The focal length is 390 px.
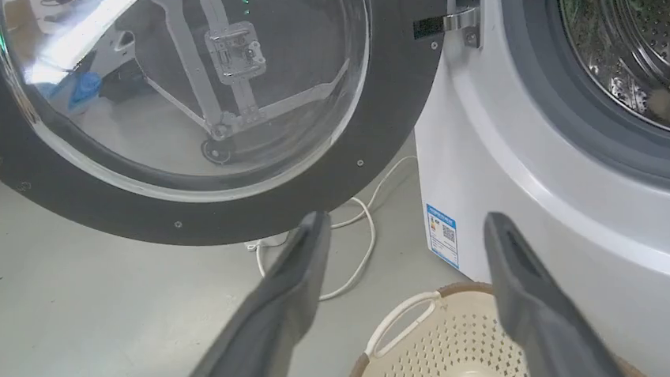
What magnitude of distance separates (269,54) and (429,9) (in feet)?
0.546

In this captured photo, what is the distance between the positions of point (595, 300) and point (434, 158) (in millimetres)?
278

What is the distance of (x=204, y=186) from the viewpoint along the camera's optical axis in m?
0.432

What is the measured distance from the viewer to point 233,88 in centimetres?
39.6

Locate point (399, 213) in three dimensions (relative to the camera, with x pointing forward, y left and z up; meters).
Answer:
(0.861, -0.145, -0.057)

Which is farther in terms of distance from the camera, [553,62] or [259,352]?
[553,62]

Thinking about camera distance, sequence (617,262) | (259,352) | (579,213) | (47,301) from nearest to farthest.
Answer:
(259,352)
(617,262)
(579,213)
(47,301)

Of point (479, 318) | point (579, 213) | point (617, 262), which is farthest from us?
point (479, 318)

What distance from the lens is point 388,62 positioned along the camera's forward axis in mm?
399

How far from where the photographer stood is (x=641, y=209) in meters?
0.327

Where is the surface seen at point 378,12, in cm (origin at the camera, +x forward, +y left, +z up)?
(37.3, -4.1, 16.9)

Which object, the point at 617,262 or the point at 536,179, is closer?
the point at 617,262

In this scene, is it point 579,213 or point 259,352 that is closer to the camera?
point 259,352

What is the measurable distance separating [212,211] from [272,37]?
0.627 ft

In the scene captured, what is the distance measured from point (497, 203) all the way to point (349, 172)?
0.196 m

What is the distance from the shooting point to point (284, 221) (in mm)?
465

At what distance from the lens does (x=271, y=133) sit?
1.386 ft

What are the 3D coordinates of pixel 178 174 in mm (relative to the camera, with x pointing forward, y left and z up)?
(423, 157, 14)

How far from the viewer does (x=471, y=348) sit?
1.662 feet

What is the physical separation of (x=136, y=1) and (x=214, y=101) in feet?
0.325

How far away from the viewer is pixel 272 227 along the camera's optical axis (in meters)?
0.465

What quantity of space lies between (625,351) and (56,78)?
2.082 feet

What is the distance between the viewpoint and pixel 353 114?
41.8 cm
